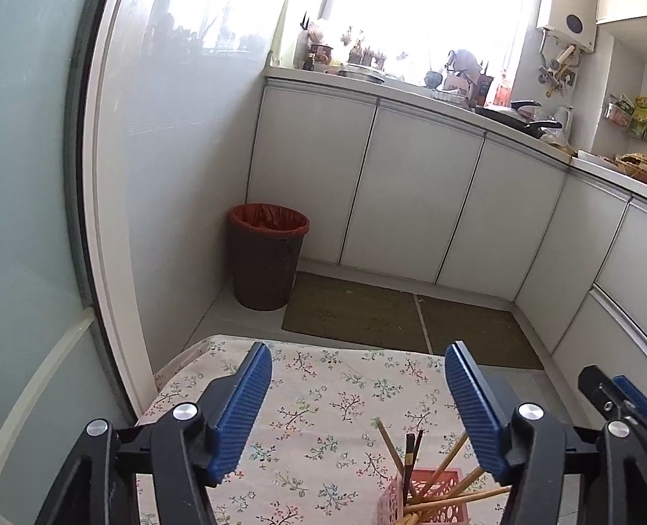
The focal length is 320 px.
Check if the point at [233, 314] is closer to camera than the point at [609, 388]. Return JSON.

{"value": false}

I'm checking: the point at [467, 261] further than 50 centimeters from the camera? Return JSON.

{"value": true}

Is the point at [183, 98] at less than 29 centimeters from the camera? Return JSON.

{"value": false}

distance the point at [467, 261] and the point at [273, 82]
Answer in cm. Return JSON.

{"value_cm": 101.4}

For the log: distance between the point at [609, 388] and the point at [183, 98]? Answer in cm. Return JSON.

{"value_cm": 73.6}

